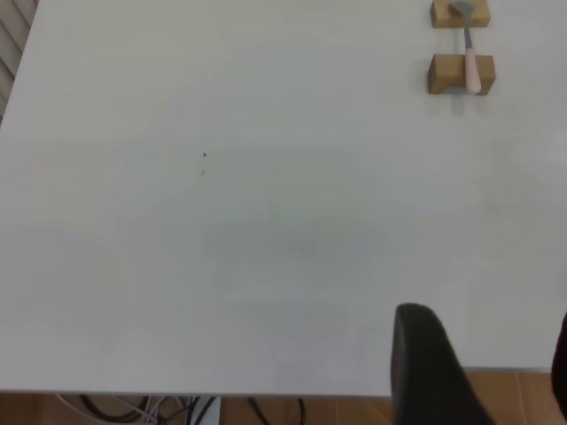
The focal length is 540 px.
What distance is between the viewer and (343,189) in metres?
0.526

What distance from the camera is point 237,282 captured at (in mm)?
488

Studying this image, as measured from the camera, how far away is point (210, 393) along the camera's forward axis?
0.450m

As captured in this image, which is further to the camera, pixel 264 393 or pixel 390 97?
pixel 390 97

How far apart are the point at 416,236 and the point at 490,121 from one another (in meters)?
0.153

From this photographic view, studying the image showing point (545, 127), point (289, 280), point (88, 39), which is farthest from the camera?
point (88, 39)

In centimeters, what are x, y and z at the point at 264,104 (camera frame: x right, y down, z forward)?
(-2.6, -12.1, 57.2)

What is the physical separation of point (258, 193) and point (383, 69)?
19.9 centimetres

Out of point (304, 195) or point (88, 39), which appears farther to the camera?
point (88, 39)

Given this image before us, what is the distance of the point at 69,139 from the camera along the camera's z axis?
22.03 inches

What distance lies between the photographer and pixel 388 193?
20.60 inches

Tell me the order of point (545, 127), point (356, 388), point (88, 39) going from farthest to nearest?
point (88, 39) → point (545, 127) → point (356, 388)

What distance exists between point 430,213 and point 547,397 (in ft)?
2.949

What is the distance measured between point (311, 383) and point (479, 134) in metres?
0.298

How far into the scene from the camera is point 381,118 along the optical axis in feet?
1.839

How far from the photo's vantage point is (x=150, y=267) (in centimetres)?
49.7

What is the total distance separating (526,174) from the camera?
0.527 m

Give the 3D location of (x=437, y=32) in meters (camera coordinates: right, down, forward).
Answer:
(0.164, -0.208, 0.607)

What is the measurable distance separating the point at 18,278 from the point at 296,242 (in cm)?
25.4

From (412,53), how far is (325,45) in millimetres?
95

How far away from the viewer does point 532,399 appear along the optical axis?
119.6 centimetres

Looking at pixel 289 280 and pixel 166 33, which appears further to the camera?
pixel 166 33

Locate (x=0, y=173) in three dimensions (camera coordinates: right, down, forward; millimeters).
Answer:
(-286, -45, 544)
